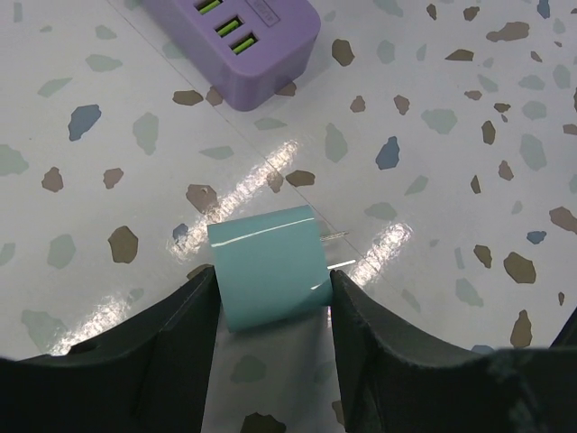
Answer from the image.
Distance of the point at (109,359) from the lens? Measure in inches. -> It's 2.4 in away.
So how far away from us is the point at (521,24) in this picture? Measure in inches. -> 8.2 in from the camera.
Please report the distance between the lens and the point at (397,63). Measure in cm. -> Roughly 19.0 cm from the viewpoint.
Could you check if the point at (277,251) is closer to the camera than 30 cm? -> yes
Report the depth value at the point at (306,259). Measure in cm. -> I'd say 13.4 cm.
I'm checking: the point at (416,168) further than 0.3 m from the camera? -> no
